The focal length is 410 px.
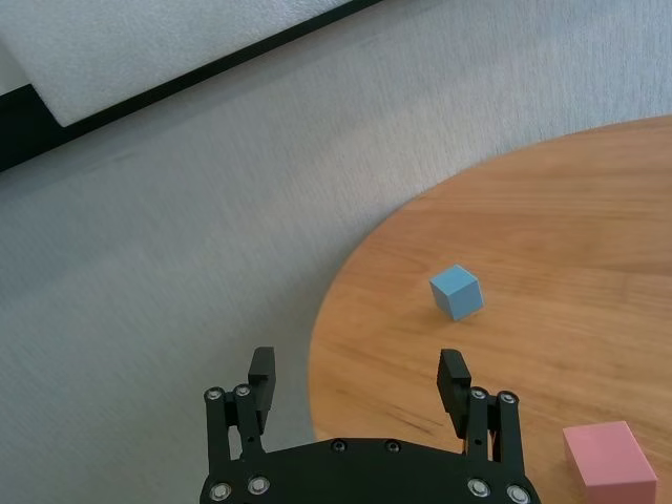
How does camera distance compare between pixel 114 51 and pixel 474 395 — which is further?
pixel 114 51

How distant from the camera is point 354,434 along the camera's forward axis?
0.973ft

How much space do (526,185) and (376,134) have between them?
0.624 feet

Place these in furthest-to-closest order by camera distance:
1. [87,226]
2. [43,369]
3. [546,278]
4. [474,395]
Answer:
[43,369] → [87,226] → [546,278] → [474,395]

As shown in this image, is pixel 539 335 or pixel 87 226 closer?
pixel 539 335

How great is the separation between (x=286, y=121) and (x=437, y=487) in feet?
1.436

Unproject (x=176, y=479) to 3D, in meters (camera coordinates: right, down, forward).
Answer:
(-0.230, 0.332, 0.608)

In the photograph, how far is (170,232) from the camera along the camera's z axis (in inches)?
18.78

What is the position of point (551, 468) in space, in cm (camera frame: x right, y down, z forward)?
(12.5, 12.0, 23.1)

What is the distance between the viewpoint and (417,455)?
0.350 ft

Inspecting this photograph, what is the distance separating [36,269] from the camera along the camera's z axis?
0.442m

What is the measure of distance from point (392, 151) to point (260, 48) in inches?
8.17

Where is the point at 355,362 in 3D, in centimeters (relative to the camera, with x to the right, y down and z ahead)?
(2.1, 9.2, 35.5)

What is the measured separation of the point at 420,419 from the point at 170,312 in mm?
349

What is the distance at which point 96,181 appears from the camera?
0.430 metres

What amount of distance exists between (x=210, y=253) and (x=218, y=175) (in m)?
0.096

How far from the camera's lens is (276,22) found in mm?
400

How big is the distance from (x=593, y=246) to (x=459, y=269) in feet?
0.408

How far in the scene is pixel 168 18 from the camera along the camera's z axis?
367 mm

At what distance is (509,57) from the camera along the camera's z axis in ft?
1.762

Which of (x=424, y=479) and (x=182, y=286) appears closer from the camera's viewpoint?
(x=424, y=479)

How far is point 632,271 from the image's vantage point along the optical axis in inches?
12.77

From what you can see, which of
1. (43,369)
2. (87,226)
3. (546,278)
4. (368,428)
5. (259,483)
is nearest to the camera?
(259,483)
